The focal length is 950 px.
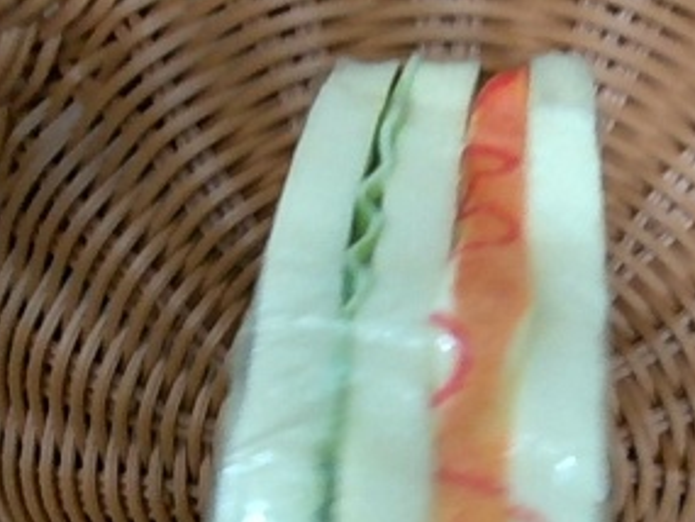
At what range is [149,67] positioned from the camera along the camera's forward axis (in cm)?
18.6

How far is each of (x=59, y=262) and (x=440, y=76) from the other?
8.5 centimetres

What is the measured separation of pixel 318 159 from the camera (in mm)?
154

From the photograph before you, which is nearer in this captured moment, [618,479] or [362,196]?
[362,196]

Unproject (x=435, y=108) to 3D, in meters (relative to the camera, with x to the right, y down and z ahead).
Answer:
(0.015, -0.025, 0.160)

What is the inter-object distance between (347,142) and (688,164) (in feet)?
0.226

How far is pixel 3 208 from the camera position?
195 millimetres

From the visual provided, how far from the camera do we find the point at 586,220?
143 millimetres

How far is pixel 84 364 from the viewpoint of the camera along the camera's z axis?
0.647 feet

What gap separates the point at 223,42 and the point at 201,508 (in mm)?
95

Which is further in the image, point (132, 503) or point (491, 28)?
point (132, 503)

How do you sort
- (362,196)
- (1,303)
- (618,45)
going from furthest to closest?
(1,303)
(618,45)
(362,196)

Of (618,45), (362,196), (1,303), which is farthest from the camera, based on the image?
(1,303)

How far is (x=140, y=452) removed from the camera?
200mm

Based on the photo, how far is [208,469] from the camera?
198 mm

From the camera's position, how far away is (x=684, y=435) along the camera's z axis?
0.622ft

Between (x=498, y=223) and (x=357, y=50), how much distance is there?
0.056 metres

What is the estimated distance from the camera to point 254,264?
0.620 feet

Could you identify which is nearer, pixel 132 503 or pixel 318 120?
pixel 318 120

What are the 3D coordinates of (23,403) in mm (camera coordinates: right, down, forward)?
(-68, 30, 201)

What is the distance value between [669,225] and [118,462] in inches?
4.85

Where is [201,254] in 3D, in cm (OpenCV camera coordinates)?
(-2.9, -0.1, 19.1)

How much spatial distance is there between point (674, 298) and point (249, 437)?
0.100m
